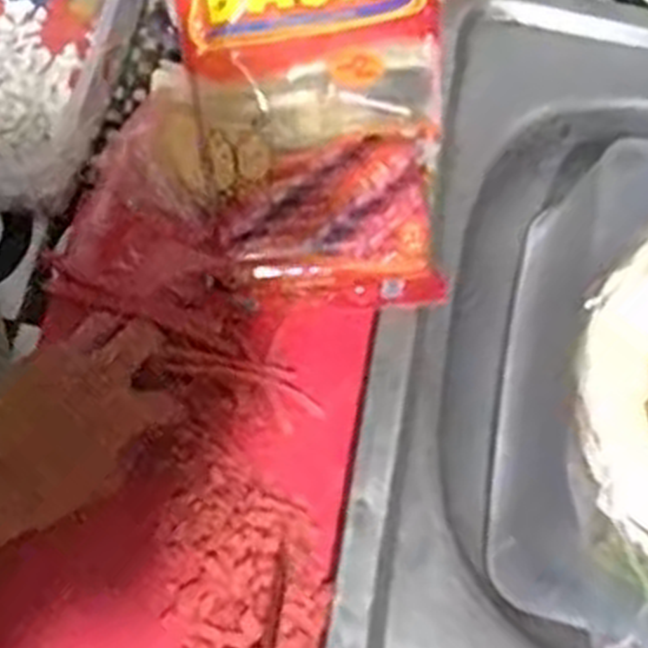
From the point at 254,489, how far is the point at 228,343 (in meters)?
0.08

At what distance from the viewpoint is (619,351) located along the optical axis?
591mm

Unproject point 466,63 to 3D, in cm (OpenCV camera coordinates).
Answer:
(9.2, -17.0, 70.5)

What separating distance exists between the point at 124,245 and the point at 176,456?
0.411 ft

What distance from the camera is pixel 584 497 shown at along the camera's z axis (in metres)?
0.58

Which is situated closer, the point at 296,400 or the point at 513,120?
the point at 296,400

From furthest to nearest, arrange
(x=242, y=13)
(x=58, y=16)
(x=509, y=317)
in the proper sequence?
(x=509, y=317) > (x=58, y=16) > (x=242, y=13)

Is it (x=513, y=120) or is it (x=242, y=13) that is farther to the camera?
(x=513, y=120)

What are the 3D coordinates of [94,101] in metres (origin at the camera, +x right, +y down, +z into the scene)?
(-0.138, -0.134, 0.632)

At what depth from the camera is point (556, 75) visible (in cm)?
71.9

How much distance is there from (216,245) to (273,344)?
0.215 feet

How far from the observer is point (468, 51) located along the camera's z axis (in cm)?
70.7

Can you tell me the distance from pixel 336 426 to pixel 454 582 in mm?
102

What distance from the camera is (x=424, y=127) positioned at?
0.61 m

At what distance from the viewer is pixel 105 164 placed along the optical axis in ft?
2.00

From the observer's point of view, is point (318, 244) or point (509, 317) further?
point (509, 317)

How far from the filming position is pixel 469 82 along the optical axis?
0.70 metres

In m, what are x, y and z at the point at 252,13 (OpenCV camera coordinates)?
(-0.038, -0.167, 0.570)

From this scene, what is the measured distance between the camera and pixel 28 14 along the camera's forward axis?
660mm

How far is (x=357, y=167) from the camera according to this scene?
59.6 centimetres

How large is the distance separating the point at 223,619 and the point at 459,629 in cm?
12.5

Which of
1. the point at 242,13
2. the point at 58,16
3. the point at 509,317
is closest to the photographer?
the point at 242,13

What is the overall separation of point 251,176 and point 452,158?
5.93 inches
